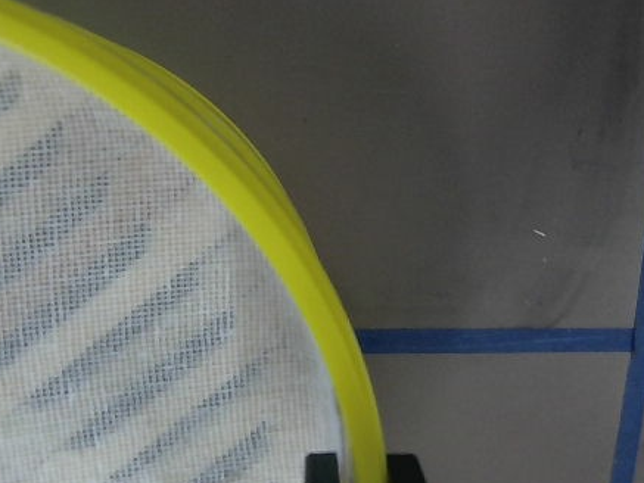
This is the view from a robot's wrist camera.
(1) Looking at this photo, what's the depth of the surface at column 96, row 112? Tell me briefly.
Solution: The surface at column 96, row 112 has a depth from the camera of 13.9 cm.
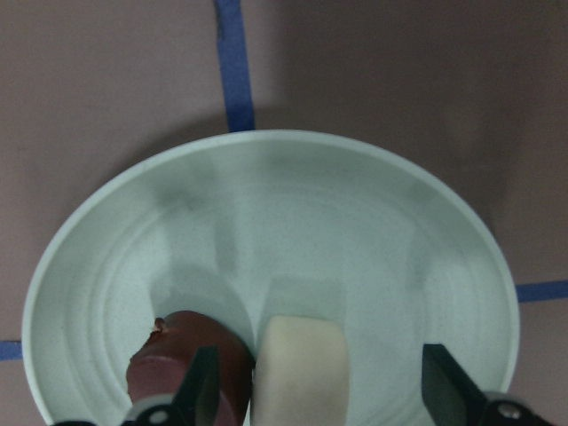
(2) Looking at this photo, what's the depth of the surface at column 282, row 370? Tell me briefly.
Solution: The surface at column 282, row 370 has a depth from the camera of 15.4 cm.
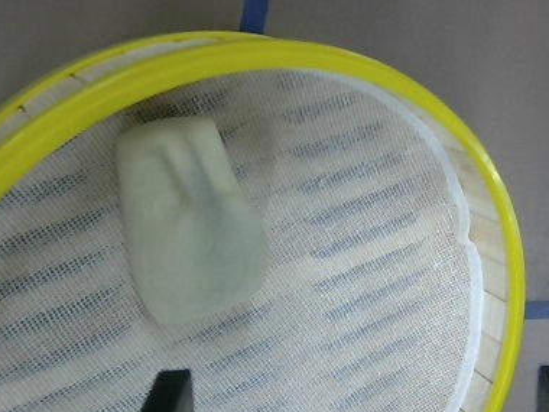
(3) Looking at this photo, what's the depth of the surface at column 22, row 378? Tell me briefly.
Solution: The surface at column 22, row 378 has a depth from the camera of 22.7 cm.
